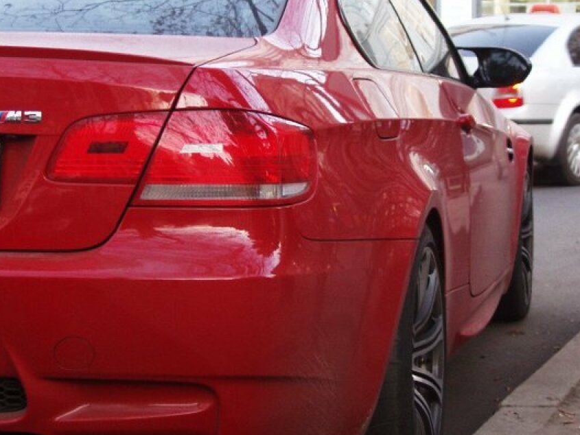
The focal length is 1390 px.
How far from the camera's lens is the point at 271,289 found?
2883 mm

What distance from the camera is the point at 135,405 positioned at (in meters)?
2.91

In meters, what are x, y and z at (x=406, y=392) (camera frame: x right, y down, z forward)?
(0.28, 0.43, 3.42)

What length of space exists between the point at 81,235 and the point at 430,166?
1.21m

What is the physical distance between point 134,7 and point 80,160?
57 cm

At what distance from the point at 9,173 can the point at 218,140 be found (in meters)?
0.45

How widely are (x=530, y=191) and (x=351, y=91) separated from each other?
310cm

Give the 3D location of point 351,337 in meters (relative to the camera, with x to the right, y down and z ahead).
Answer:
(0.14, 0.27, 3.10)

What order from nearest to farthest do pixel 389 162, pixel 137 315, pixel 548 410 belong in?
pixel 137 315 → pixel 389 162 → pixel 548 410

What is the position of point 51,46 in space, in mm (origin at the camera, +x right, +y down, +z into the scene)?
(-522, -375, 3031)

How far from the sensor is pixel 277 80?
121 inches

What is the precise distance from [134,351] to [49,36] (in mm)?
770

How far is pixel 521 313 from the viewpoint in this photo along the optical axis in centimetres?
632

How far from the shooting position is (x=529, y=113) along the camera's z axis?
12.3 m

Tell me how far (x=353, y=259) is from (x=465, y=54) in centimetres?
308

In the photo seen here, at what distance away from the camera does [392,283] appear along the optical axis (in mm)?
3275

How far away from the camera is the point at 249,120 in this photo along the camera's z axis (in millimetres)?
2975

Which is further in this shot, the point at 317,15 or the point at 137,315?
the point at 317,15

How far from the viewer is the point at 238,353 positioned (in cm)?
288

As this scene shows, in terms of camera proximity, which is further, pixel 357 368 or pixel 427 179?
pixel 427 179

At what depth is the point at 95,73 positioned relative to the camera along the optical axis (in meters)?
2.96

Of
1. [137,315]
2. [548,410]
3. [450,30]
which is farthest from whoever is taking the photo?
[450,30]
